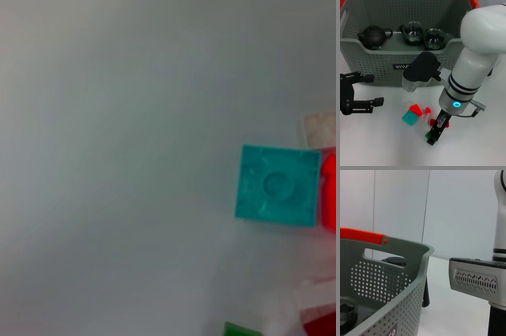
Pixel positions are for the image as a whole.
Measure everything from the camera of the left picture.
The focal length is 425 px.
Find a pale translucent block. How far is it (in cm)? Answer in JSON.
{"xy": [329, 126], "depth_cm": 18.1}
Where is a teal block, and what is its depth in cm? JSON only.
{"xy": [278, 184], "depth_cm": 18.0}
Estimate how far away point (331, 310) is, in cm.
17.3
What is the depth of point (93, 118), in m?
0.21
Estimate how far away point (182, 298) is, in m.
0.19
